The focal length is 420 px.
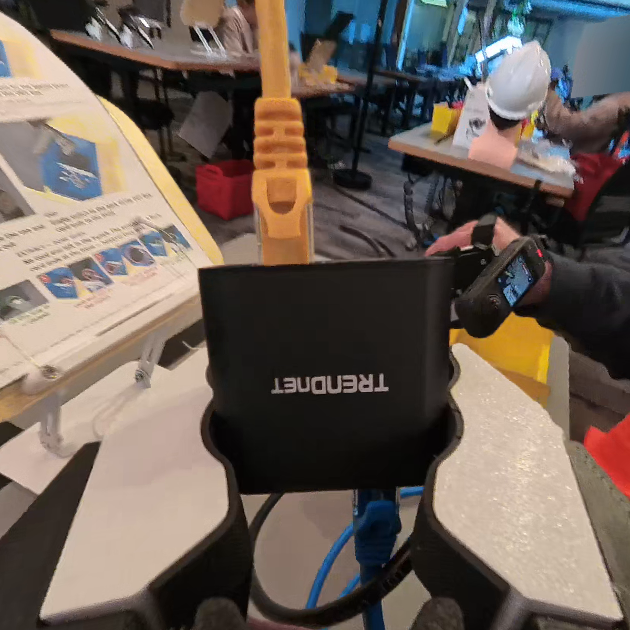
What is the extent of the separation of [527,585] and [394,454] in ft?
0.125

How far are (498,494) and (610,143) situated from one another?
3174 mm

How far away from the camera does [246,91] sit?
11.052ft

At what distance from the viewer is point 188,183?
3.538 m

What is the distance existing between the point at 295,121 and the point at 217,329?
4.5 cm

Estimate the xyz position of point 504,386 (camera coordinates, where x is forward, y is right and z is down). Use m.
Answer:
(0.101, 0.047, 0.019)

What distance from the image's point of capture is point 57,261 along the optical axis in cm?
39.4

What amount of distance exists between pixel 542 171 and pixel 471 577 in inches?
83.33

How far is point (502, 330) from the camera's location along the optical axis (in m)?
0.734

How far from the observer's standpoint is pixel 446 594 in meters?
0.063

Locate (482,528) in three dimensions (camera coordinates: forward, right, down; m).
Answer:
(0.064, 0.028, 0.036)

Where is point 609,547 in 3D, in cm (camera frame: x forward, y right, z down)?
(6.0, 4.7, 3.7)

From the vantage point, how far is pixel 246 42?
3.115 metres

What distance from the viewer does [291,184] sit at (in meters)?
0.093

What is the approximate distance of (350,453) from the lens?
0.090 meters

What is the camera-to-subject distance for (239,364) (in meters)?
0.089
